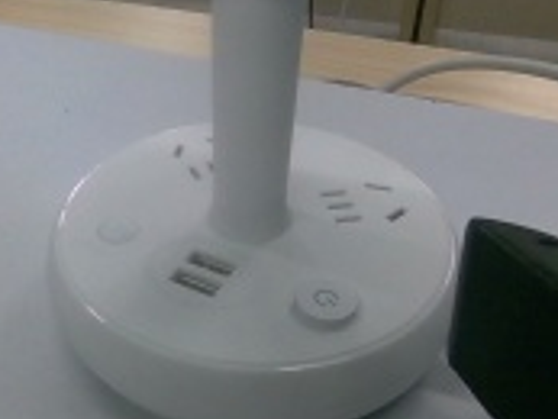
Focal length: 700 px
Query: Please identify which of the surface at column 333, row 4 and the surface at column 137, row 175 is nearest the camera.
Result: the surface at column 137, row 175
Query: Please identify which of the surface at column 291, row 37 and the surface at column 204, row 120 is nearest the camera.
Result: the surface at column 291, row 37
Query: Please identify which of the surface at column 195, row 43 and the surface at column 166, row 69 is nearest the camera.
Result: the surface at column 166, row 69
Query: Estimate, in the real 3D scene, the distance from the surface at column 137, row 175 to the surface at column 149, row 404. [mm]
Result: roughly 78 mm
